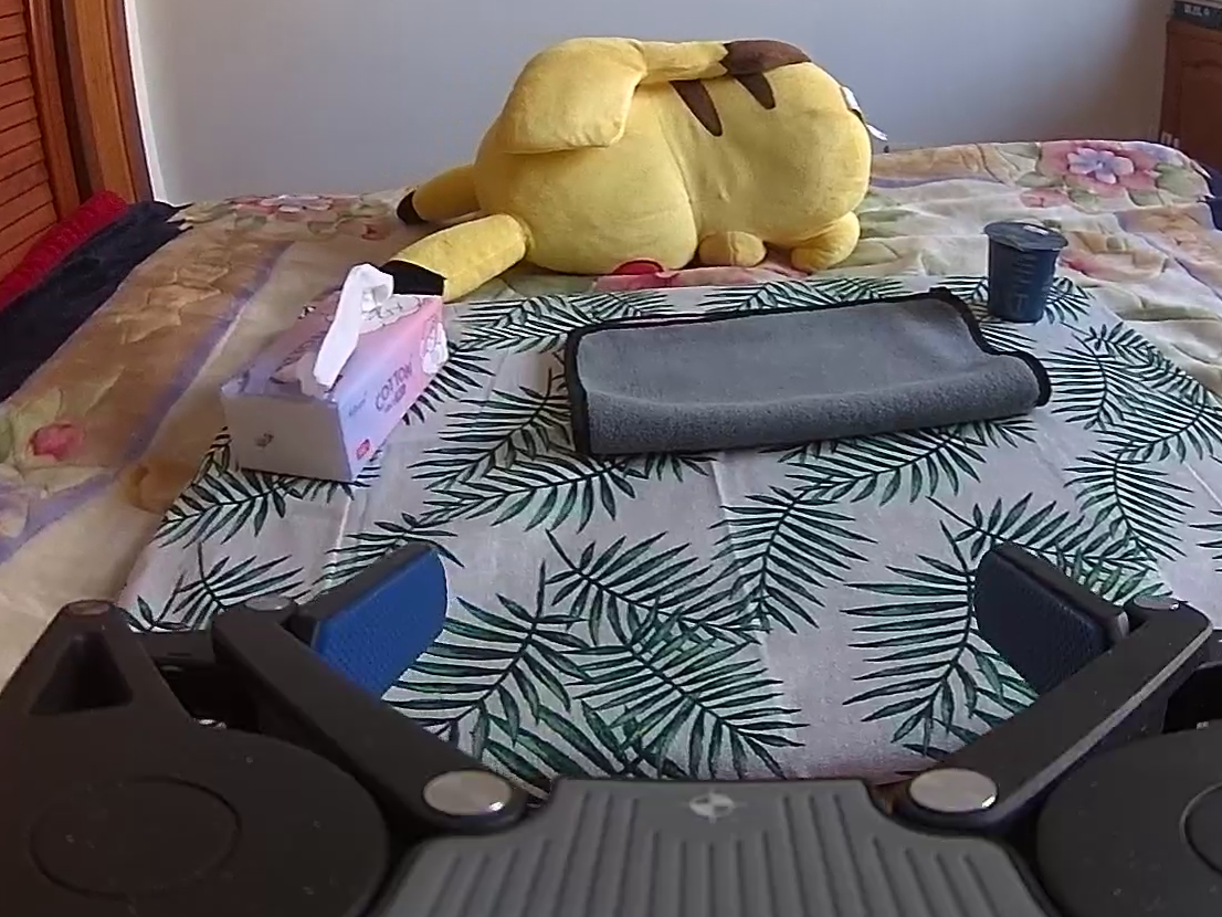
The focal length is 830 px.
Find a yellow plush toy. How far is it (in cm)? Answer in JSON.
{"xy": [676, 160], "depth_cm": 74.8}
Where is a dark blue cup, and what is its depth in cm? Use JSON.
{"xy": [1021, 271], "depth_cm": 60.5}
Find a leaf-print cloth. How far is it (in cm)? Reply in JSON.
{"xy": [765, 569], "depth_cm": 37.3}
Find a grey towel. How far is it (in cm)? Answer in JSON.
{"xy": [798, 378], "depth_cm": 51.9}
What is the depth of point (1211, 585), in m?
0.342
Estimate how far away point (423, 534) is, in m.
0.383
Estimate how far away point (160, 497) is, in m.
0.426
